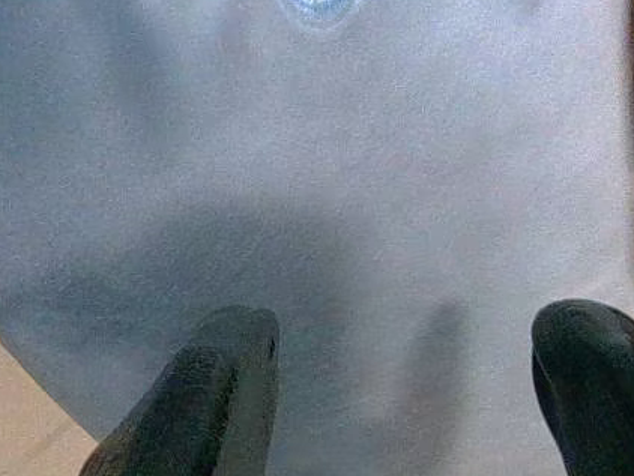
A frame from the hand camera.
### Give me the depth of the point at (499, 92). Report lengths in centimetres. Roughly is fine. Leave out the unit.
14

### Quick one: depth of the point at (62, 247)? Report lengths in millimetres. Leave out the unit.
135

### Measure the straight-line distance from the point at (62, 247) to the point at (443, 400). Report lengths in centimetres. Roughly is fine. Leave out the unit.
10

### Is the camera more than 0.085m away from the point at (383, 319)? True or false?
True.

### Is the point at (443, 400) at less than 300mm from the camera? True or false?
True.

